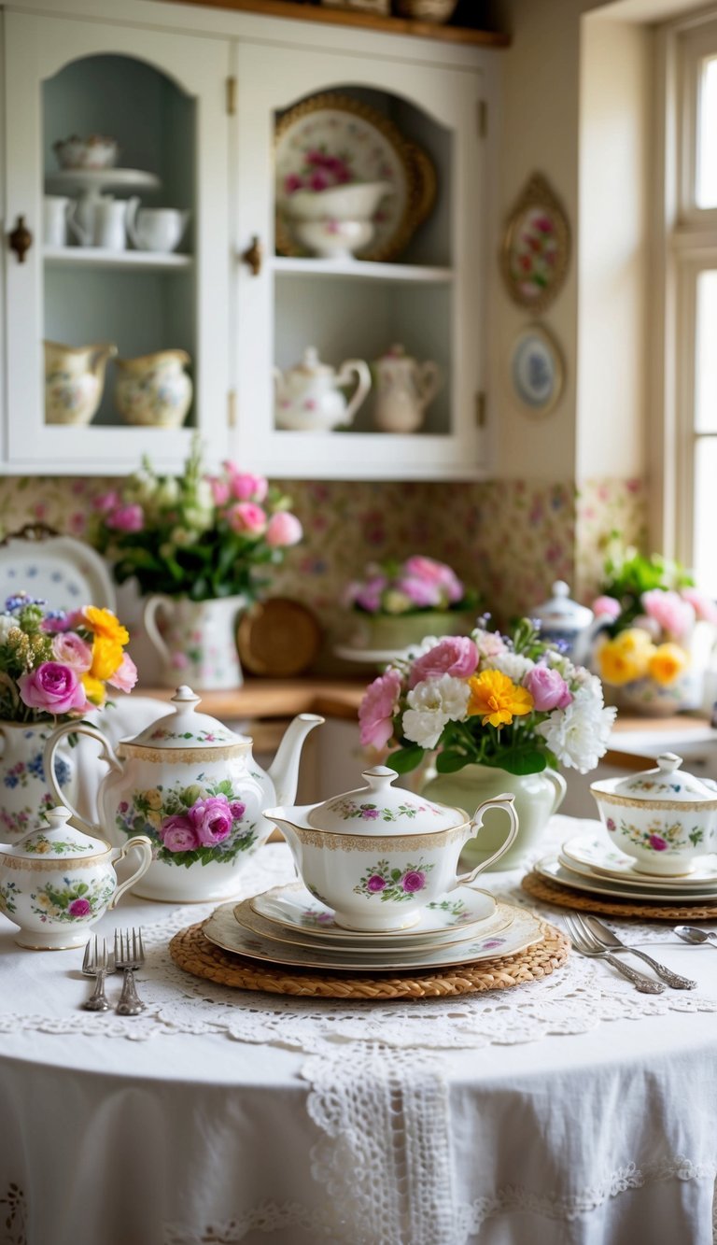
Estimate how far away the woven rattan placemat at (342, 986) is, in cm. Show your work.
Edge pixels: (170, 959), (560, 966)
Actual size ~ 33.5 cm
Size in the image = sqrt((560 - 170)**2 + (966 - 959)**2) = 390 px
Focal length ~ 1480 px
Depth = focal length * actual size / size in the image = 1480 * 33.5 / 390 = 127.1 cm
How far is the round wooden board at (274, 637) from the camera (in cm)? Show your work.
Edge pixels: (236, 637), (322, 637)
Actual size ~ 20.4 cm
Size in the image = 322 - 236 = 86 px
Depth = focal length * actual size / size in the image = 1480 * 20.4 / 86 = 351.1 cm
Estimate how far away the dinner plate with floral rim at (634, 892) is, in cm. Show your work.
Edge pixels: (534, 869), (716, 902)
Actual size ~ 19.4 cm
Size in the image = sqrt((716 - 534)**2 + (902 - 869)**2) = 185 px
Depth = focal length * actual size / size in the image = 1480 * 19.4 / 185 = 155.2 cm
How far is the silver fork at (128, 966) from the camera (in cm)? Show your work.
Edge pixels: (129, 929), (129, 1016)
Actual size ~ 7.7 cm
Size in the image = 1016 - 929 = 87 px
Depth = focal length * actual size / size in the image = 1480 * 7.7 / 87 = 131.0 cm
